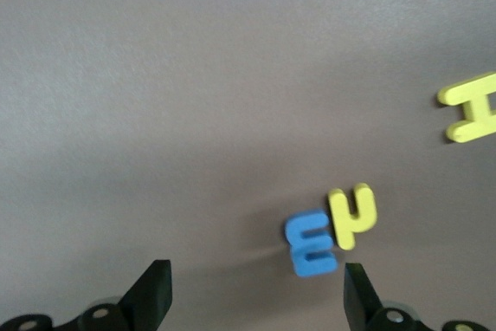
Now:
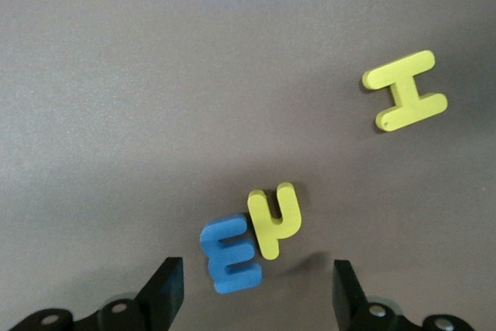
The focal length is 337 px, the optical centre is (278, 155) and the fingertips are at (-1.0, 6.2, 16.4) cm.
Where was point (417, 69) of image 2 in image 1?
[491, 89]
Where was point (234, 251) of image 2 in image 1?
[315, 241]
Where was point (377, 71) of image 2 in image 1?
[454, 89]
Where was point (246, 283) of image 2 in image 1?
[322, 269]
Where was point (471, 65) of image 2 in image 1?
out of view
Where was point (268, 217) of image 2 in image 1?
[347, 213]
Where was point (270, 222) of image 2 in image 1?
[348, 217]
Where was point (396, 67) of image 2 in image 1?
[472, 86]
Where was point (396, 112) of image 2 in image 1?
[469, 126]
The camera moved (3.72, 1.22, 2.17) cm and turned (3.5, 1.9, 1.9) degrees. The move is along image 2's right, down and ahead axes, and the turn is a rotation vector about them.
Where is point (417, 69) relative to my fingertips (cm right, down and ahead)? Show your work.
In image 1: (491, 89)
Lens distortion: small
With the camera's turn undone = (491, 89) rotated by (-3.5, -1.9, -1.9) degrees = (472, 105)
Shift in x = 472 − 417 = 55 px
Pixels from centre = 472 − 278 = 194 px
Depth = (focal length × move right − pixels from centre × move ahead) / shift = (337 × 3.72 − 194 × 2.17) / 55 = (1253.64 − 420.98) / 55 = 832.66 / 55 = 15.1 cm
Right of the camera = (x − centre x) × depth / focal length = (417 − 278) × 15.1 / 337 = 6.2 cm
Down from the camera = (y − centre y) × depth / focal length = (69 − 155) × 15.1 / 337 = -3.9 cm
Offset = (right, down, depth) − fingertips = (6.2, -3.9, 15.1) − (-1.0, 6.2, 16.4) = (7.2, -10.1, -1.3) cm
Between the fingers? no
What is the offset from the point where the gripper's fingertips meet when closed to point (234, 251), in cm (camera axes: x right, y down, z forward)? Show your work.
In image 1: (315, 241)
Lens distortion: small
With the camera's turn undone = (315, 241) rotated by (-3.5, -1.9, -1.9) degrees = (307, 262)
Shift in x = 307 − 234 = 73 px
Pixels from centre = 307 − 278 = 29 px
Depth = (focal length × move right − pixels from centre × move ahead) / shift = (337 × 3.72 − 29 × 2.17) / 73 = (1253.64 − 62.93) / 73 = 1190.71 / 73 = 16.3 cm
Right of the camera = (x − centre x) × depth / focal length = (234 − 278) × 16.3 / 337 = -2.1 cm
Down from the camera = (y − centre y) × depth / focal length = (251 − 155) × 16.3 / 337 = 4.6 cm
Offset = (right, down, depth) − fingertips = (-2.1, 4.6, 16.3) − (-1.0, 6.2, 16.4) = (-1.1, -1.6, -0.1) cm
Between the fingers? maybe
